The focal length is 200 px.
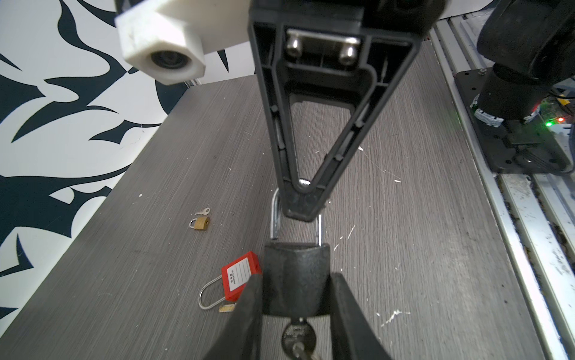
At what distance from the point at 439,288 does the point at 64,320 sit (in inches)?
20.92

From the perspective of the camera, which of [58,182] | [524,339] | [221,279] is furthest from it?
[58,182]

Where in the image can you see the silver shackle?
(275,218)

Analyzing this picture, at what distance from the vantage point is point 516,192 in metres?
0.237

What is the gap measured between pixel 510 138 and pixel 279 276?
34.0 centimetres

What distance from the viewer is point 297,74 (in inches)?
3.51

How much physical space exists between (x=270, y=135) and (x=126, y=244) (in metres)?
0.431

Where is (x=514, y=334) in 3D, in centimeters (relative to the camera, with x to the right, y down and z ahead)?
(19.4, 13.5, 17.8)

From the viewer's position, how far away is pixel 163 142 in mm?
537

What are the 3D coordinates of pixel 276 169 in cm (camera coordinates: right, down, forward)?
(-0.9, -0.1, 9.4)

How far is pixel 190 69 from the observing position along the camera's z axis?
4.28 inches

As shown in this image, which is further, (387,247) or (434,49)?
(434,49)

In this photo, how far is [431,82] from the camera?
37.9 cm

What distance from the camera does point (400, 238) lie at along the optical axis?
24.6 centimetres

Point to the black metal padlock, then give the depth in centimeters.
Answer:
[295, 268], 9.0 centimeters

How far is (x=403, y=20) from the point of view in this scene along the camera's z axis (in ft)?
0.224

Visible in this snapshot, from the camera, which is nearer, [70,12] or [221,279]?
[221,279]

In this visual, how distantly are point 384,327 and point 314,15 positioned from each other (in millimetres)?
254

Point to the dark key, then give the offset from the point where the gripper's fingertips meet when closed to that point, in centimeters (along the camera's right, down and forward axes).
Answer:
(298, 334), offset (0.2, 1.6, -0.6)

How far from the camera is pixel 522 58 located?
0.206 m
